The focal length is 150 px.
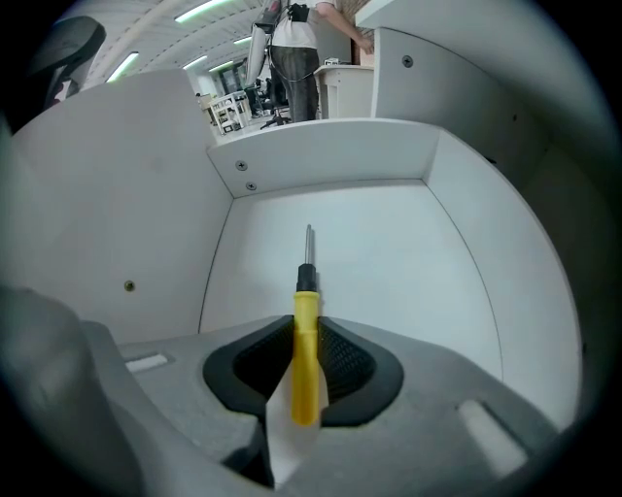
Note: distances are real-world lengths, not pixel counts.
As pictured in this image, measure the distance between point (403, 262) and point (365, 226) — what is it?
51 mm

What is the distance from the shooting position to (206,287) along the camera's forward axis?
0.450 feet

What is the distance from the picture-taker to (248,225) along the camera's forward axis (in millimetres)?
168

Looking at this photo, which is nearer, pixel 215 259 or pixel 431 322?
pixel 431 322

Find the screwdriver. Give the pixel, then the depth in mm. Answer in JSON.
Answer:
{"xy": [305, 359], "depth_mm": 94}

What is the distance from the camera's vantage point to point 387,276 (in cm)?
11.6

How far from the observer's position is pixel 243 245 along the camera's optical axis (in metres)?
0.15

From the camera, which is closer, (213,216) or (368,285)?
(368,285)

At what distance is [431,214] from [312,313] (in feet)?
0.56

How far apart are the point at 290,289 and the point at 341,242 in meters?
0.07

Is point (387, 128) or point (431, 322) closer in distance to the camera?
point (431, 322)

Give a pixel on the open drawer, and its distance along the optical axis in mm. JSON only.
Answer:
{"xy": [389, 262], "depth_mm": 122}

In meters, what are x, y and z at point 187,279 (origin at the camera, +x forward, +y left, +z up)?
(0.115, 0.116, -0.031)

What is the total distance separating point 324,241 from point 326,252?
0.042 ft

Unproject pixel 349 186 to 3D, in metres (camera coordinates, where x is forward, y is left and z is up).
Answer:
(0.176, -0.052, 0.077)

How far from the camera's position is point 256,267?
0.456 ft

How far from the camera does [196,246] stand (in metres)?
0.13

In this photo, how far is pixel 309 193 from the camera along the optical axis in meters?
0.18

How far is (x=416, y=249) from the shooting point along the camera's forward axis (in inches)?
4.85
